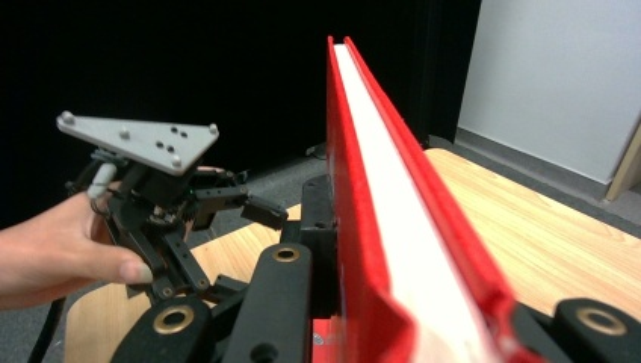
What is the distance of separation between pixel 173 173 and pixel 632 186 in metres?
1.817

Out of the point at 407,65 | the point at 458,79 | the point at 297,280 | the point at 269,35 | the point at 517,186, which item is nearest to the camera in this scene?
the point at 297,280

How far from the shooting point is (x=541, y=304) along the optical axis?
32.3 centimetres

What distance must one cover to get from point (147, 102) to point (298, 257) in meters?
1.284

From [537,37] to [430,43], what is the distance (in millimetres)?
418

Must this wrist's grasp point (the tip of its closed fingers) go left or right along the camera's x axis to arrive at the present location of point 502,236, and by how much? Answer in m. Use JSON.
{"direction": "right", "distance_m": 0.217}

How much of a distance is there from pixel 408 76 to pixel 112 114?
124.0 centimetres

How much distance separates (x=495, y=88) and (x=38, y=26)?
174.9cm

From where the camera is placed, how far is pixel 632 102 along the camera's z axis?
1.132 m

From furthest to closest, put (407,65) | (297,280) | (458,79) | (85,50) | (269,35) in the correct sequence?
(407,65) > (458,79) > (269,35) > (85,50) > (297,280)

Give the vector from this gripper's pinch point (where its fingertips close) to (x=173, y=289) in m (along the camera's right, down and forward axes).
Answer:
(-0.102, 0.062, 0.095)

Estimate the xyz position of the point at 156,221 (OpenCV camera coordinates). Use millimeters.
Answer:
(-111, 27, 224)

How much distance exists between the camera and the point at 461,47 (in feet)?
4.399

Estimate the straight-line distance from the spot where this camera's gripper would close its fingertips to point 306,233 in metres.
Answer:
0.024

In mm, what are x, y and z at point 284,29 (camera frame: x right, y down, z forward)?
(-137, -605, 1303)

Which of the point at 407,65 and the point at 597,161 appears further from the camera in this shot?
the point at 407,65

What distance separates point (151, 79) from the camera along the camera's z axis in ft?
3.745

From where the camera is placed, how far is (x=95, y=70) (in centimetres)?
104.2

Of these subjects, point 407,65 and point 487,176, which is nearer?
point 487,176

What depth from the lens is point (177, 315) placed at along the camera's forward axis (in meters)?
0.063

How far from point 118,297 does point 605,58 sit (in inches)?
61.90

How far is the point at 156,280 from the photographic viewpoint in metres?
0.207

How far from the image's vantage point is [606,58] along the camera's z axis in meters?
1.149

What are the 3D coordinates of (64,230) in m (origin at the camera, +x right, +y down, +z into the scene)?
(-0.178, 0.034, 0.227)

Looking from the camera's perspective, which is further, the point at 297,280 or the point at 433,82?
the point at 433,82

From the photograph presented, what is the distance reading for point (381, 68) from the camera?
1.614 metres

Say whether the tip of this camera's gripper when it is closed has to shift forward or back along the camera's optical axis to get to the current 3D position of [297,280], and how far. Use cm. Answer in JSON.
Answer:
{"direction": "back", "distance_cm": 4.2}
